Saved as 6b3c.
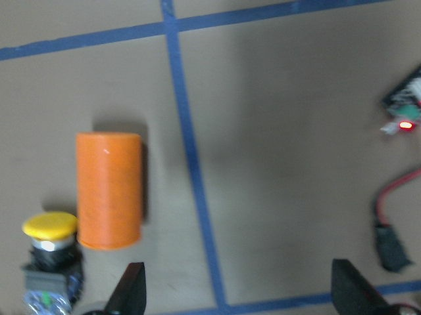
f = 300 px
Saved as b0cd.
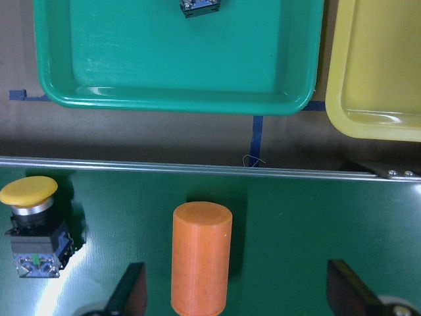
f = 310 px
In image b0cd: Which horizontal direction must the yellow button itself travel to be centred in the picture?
right
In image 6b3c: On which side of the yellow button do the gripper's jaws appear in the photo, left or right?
right
